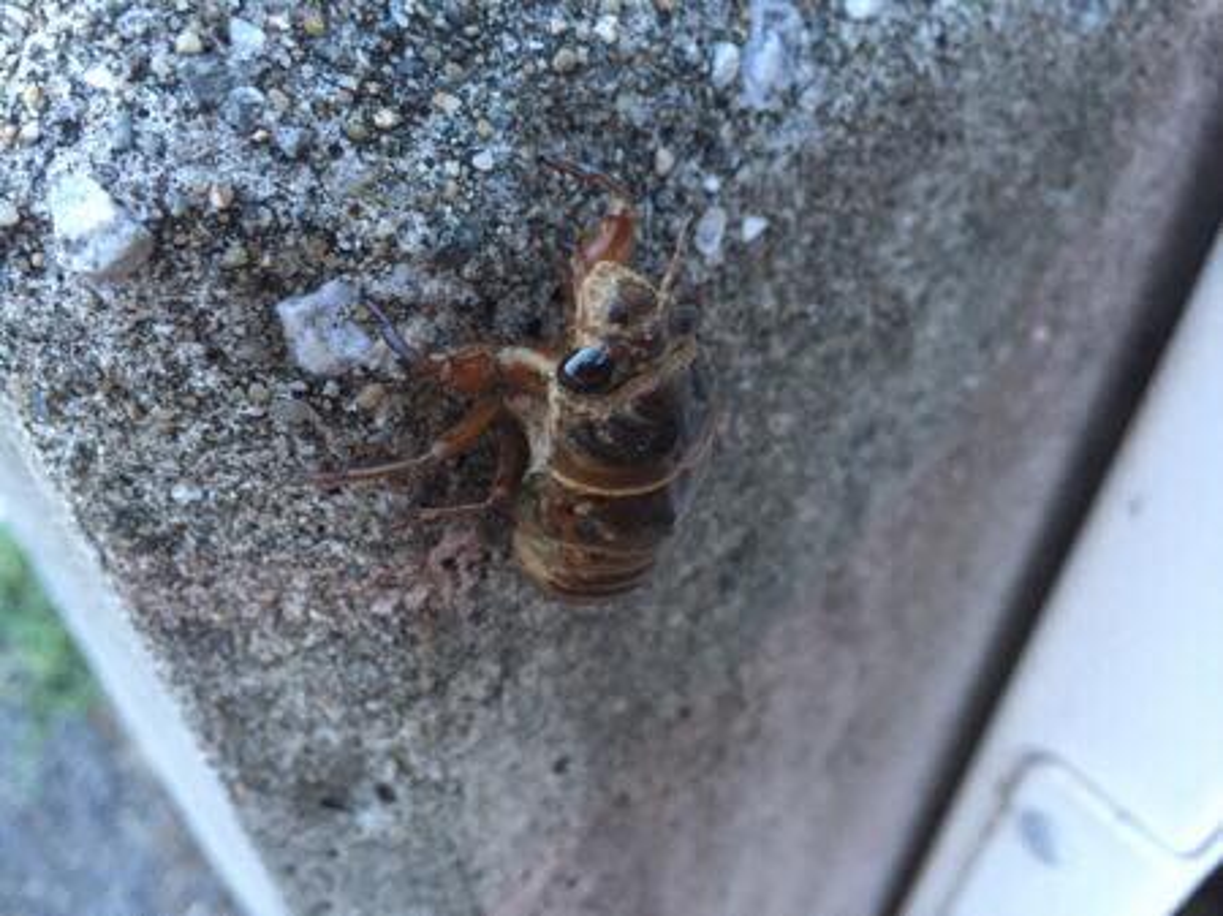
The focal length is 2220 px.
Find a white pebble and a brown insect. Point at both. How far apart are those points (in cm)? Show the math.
White pebble: at (327, 330), depth ~ 14.4 cm
Brown insect: at (582, 417), depth ~ 15.4 cm
Difference across the image ~ 1.7 cm
Depth difference = 15.4 - 14.4 = 1.0 cm
Total distance = sqrt(difference across the image**2 + depth difference**2) = sqrt(1.7**2 + 1.0**2) = 2.0 cm
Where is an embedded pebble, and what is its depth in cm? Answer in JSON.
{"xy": [96, 229], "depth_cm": 13.8}
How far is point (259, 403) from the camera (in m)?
0.145
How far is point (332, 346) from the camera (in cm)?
14.4
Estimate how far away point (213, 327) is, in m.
0.142
